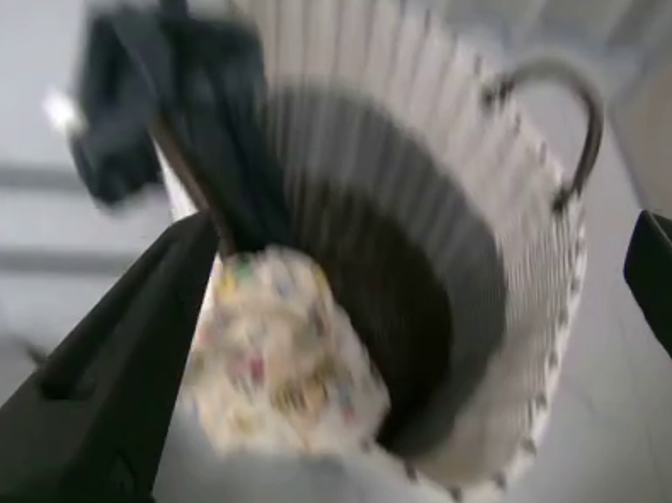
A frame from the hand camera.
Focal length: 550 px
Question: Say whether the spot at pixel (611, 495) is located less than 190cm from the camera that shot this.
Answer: Yes.

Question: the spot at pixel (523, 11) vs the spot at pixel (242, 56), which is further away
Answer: The spot at pixel (523, 11).

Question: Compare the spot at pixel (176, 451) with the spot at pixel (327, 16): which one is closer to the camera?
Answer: The spot at pixel (327, 16).

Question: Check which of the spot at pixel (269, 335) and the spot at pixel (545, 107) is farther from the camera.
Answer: The spot at pixel (545, 107).

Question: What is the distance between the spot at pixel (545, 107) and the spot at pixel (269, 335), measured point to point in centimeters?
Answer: About 101.7cm.

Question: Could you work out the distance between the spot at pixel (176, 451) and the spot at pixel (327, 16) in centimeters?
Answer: About 57.2cm.

